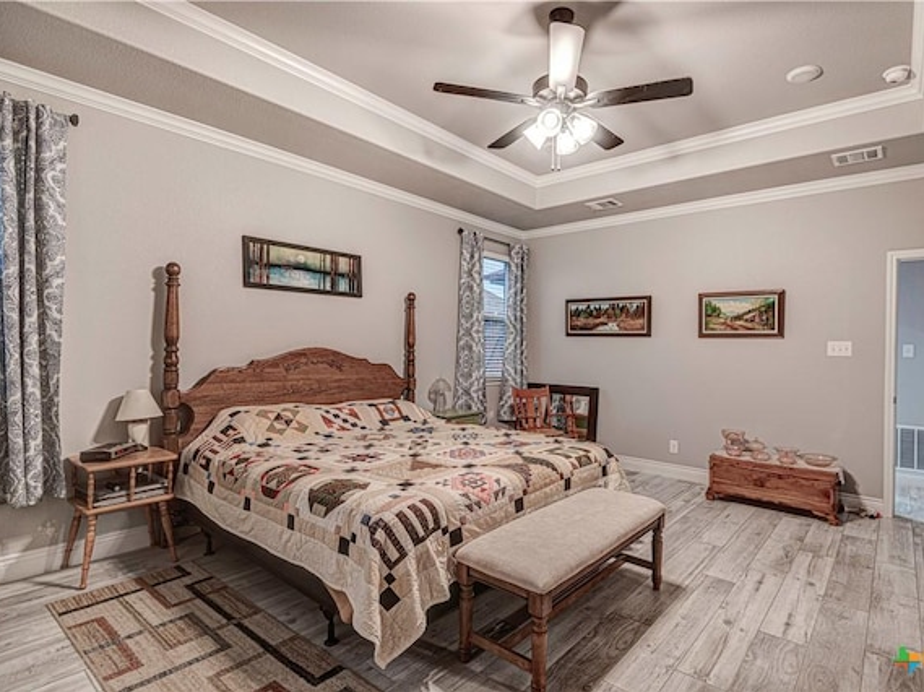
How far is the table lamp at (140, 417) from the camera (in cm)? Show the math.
Opposite edges: (148, 389), (127, 440)
True size ≈ 32.1 cm
Size in pixels = sqrt((148 - 127)^2 + (440 - 389)^2) = 55 px
Focal length ≈ 510 px
Distance from the camera = focal length * true size / size in pixels = 510 * 32.1 / 55 = 297.7 cm
